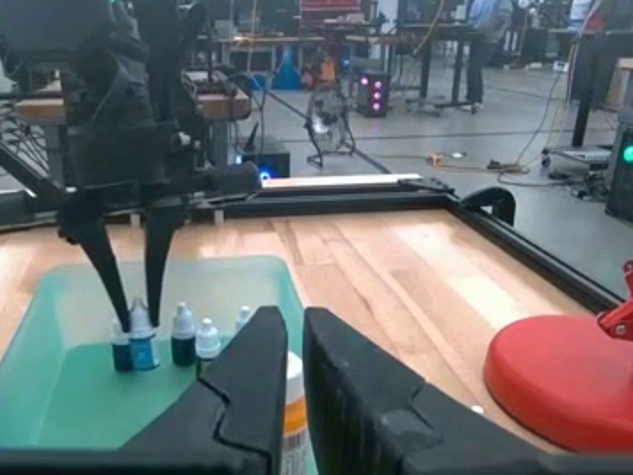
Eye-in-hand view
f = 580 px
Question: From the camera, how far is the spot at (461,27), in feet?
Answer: 14.8 ft

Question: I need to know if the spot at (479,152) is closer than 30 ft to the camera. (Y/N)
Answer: Y

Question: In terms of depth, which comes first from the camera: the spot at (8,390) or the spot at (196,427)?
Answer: The spot at (196,427)

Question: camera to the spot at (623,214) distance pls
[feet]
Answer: 12.3 ft

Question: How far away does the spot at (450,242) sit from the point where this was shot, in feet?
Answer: 2.3 ft

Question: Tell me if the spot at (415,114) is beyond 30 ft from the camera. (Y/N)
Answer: N

